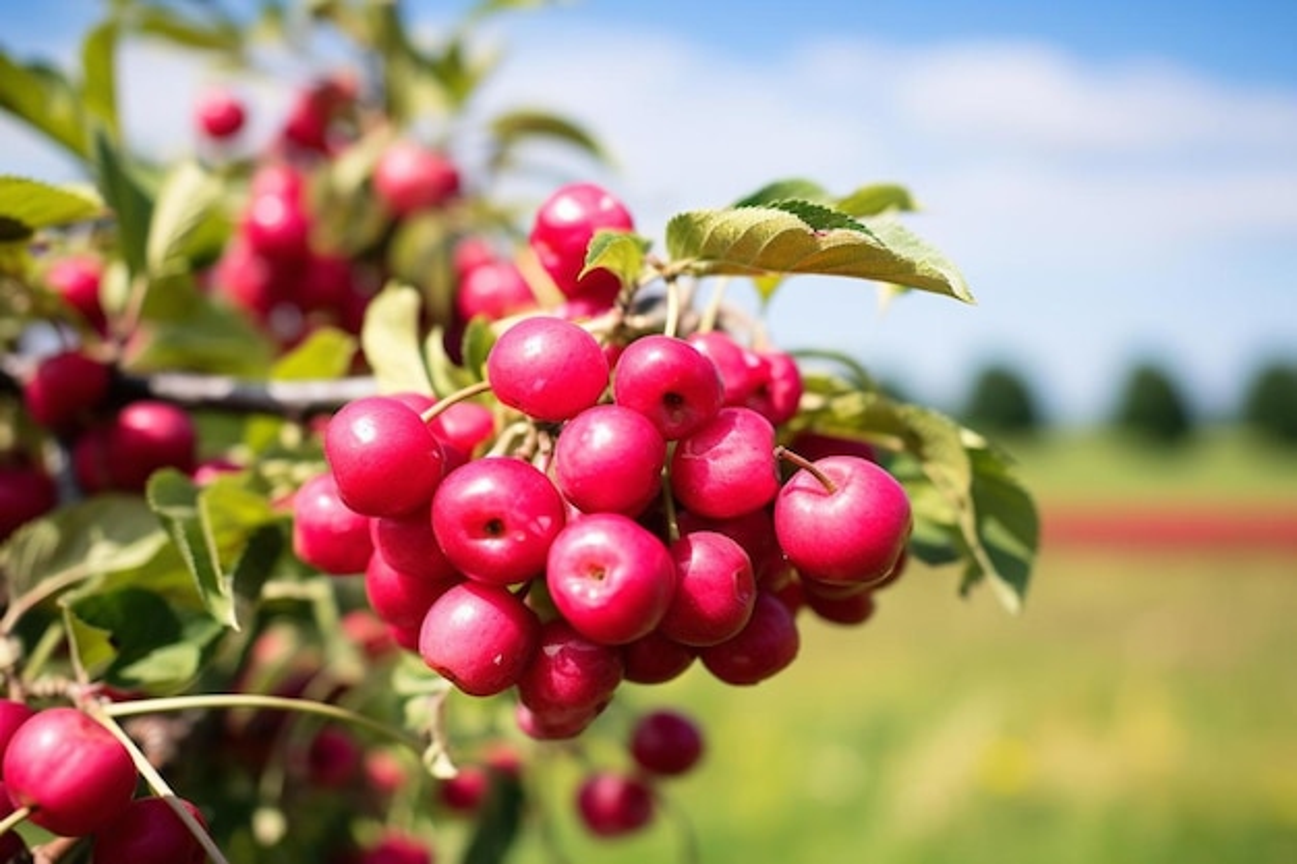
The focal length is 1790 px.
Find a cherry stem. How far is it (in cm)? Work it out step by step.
Position in the image: (260, 705)
Endpoints: (106, 705), (421, 742)
Size in the image = sqrt((421 - 106)^2 + (742 - 705)^2) = 317 px
True size ≈ 5.3 cm
Depth = focal length * true size / size in the image = 1790 * 5.3 / 317 = 29.9 cm
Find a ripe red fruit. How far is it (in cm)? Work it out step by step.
Position in the image: (844, 521)
Endpoints: (775, 521), (910, 521)
Size in the image = 910 - 775 = 135 px
True size ≈ 2.0 cm
Depth = focal length * true size / size in the image = 1790 * 2.0 / 135 = 26.5 cm
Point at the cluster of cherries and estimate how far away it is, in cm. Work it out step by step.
Position in the image: (601, 508)
Endpoints: (299, 500), (908, 512)
Size in the image = sqrt((908 - 299)^2 + (512 - 500)^2) = 609 px
True size ≈ 9.3 cm
Depth = focal length * true size / size in the image = 1790 * 9.3 / 609 = 27.3 cm
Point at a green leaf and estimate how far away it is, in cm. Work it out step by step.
Position in the image: (809, 247)
Endpoints: (668, 228), (962, 276)
Size in the image = sqrt((962 - 668)^2 + (276 - 228)^2) = 298 px
True size ≈ 4.6 cm
Depth = focal length * true size / size in the image = 1790 * 4.6 / 298 = 27.6 cm
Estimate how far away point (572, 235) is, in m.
0.31
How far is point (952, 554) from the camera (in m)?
0.35
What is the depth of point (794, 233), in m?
0.28
